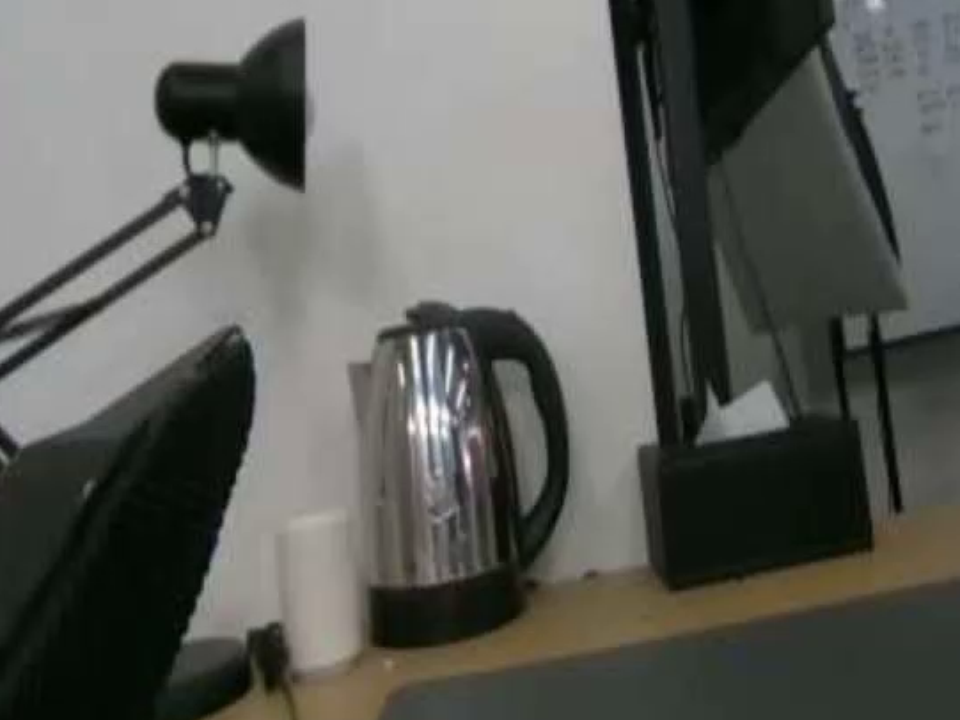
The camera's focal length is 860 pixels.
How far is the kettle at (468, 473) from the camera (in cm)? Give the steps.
Actual span ~ 20.2 cm
Endpoints: (362, 477), (569, 470)
Span in pixels = sqrt((569 - 362)**2 + (477 - 470)**2) = 207 px
Distance = focal length * actual span / span in pixels = 860 * 20.2 / 207 = 83.9 cm
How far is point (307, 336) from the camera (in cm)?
92.3
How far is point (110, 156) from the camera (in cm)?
94.2
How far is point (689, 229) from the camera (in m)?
1.06
